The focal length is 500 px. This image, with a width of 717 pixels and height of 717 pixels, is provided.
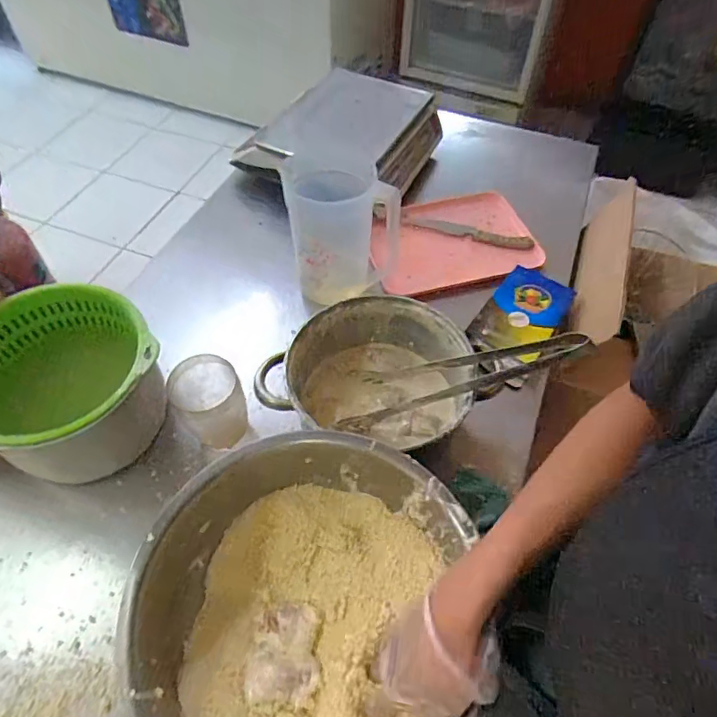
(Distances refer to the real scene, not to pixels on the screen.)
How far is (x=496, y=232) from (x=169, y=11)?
87.44 inches

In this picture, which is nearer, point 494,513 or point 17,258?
point 494,513

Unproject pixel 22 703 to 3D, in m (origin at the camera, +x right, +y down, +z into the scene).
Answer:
(-0.350, 0.359, 0.518)

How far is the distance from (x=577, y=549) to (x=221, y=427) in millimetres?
434

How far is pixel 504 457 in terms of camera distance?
0.80 m

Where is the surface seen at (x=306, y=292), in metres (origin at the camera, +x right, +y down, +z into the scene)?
(-0.084, -0.106, 0.815)

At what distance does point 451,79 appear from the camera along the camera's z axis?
7.390 feet

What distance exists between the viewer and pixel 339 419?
2.182ft

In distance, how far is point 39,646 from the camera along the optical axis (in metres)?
0.55

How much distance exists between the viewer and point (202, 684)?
48.0 centimetres

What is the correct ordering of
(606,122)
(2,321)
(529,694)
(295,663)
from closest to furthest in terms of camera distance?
(529,694), (295,663), (2,321), (606,122)

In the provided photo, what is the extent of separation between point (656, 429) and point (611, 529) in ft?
0.26

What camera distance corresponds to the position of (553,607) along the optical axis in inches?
14.90

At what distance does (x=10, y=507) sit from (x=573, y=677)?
67.3 cm

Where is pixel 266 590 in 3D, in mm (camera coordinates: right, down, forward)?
(-101, 252, 541)

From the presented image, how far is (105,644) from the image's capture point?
21.71 inches

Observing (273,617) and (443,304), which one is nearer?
(273,617)

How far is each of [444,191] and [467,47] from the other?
4.361 ft

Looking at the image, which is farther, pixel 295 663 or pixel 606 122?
pixel 606 122

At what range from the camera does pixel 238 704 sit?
46.5 centimetres

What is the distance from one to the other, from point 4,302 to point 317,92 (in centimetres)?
72.1

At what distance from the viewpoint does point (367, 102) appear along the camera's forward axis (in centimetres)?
106.3

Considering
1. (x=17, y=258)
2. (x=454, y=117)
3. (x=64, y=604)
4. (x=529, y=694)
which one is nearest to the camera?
(x=529, y=694)
